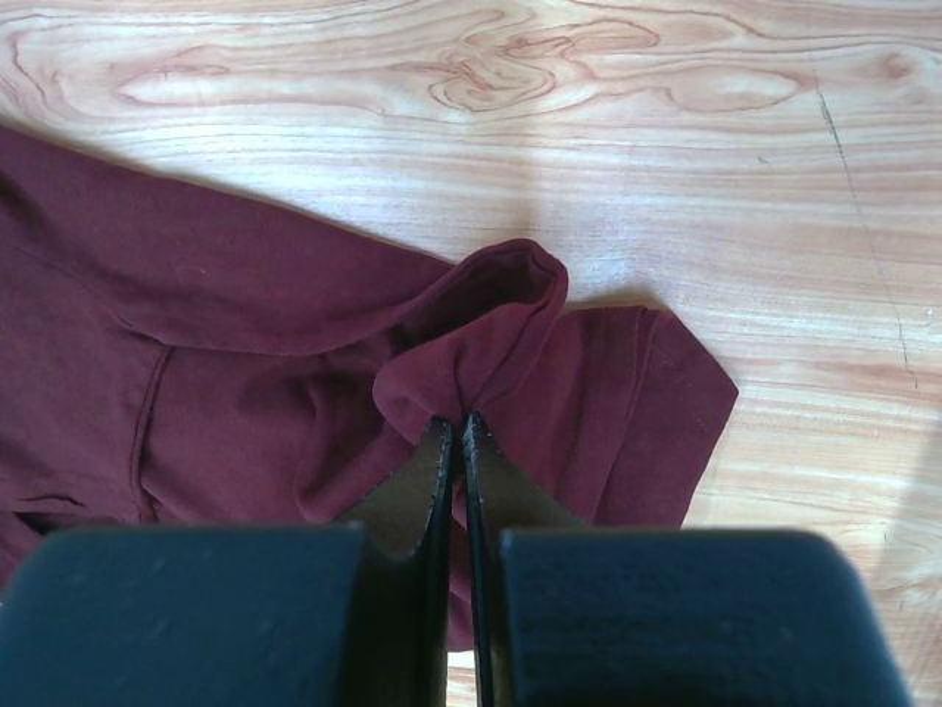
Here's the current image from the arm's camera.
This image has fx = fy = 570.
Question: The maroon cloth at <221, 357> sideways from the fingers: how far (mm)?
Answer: left: 105 mm

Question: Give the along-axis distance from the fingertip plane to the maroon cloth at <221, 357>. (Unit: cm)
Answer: approx. 7.8 cm

